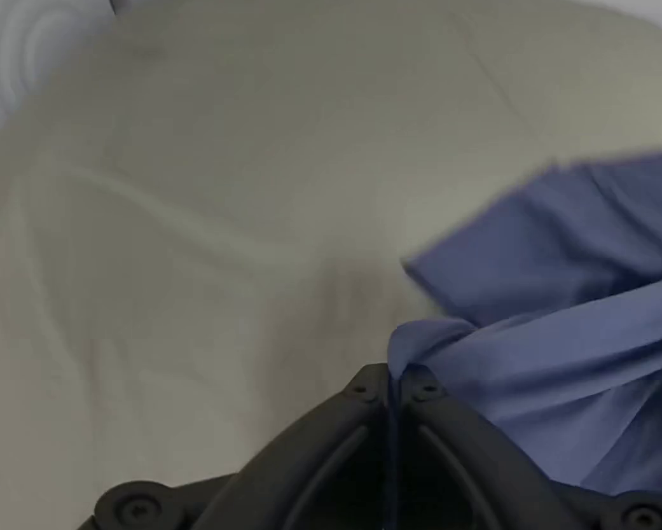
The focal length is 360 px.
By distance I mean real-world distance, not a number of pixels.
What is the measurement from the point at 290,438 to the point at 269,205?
22.6 cm

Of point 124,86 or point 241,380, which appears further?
point 124,86

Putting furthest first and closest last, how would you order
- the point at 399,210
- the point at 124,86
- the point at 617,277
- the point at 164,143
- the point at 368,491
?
1. the point at 124,86
2. the point at 164,143
3. the point at 399,210
4. the point at 617,277
5. the point at 368,491

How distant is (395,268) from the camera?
0.242 m

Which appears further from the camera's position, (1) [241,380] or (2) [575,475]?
(1) [241,380]

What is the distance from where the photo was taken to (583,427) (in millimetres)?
150

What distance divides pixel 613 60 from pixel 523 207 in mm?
444

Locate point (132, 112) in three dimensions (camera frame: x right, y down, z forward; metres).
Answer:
(-0.254, -0.177, 0.384)

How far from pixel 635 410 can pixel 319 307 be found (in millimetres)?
208

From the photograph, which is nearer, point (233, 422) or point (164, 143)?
point (233, 422)

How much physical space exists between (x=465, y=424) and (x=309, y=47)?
483 millimetres

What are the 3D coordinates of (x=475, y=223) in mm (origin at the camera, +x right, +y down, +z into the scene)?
(106, -30, 249)

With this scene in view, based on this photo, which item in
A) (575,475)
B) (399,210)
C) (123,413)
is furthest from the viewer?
(399,210)

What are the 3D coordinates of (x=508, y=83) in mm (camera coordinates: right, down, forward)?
(205, -214, 352)

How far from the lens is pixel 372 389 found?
96 millimetres

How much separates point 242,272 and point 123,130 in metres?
0.264

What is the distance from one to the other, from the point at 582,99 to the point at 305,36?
0.388m

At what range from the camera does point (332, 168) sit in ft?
0.975

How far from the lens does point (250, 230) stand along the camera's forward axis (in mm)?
272

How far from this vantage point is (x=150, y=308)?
9.69 inches

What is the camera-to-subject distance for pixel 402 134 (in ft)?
1.023

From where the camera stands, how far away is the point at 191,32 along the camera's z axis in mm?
507

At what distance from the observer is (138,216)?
292 mm
